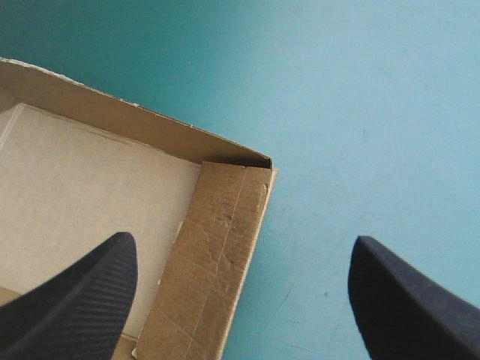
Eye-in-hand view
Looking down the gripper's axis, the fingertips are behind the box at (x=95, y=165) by 22.7 cm.
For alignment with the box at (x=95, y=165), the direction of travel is left.
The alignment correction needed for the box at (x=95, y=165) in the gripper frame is 13.9 cm to the left and 5.4 cm down.
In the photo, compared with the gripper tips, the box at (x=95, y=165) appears higher.
